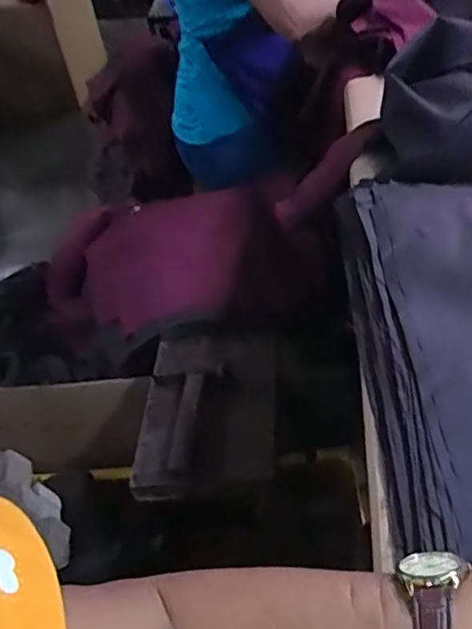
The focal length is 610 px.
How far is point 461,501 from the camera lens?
14.58 inches

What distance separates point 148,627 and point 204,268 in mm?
1003

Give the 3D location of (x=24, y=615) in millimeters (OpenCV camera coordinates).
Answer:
(-70, 101, 199)

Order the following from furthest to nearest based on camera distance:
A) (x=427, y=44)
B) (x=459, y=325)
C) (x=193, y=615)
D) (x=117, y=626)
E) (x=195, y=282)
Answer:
(x=195, y=282) > (x=427, y=44) > (x=459, y=325) > (x=193, y=615) > (x=117, y=626)

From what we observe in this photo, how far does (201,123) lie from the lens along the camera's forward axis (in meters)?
1.329

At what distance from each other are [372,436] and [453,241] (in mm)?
245

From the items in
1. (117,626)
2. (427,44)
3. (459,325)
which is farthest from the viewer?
(427,44)

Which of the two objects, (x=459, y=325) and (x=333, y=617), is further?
(x=459, y=325)

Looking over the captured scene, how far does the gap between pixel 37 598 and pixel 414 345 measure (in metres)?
0.357

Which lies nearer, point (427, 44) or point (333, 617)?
point (333, 617)

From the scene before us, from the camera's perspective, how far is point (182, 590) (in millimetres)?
310

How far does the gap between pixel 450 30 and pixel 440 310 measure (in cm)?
41.3

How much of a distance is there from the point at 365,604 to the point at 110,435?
0.921 m

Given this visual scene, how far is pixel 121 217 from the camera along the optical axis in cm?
123.4

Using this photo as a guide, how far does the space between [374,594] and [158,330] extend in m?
0.807

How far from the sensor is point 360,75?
38.73 inches

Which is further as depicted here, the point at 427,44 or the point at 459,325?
the point at 427,44

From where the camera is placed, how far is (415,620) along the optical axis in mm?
271

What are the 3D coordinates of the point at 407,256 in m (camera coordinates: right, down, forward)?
(0.165, -0.052, 0.580)

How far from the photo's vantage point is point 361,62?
0.965 metres

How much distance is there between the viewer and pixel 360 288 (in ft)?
1.858

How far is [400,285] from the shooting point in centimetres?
54.1

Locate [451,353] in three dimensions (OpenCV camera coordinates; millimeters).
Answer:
(173, 32, 468)
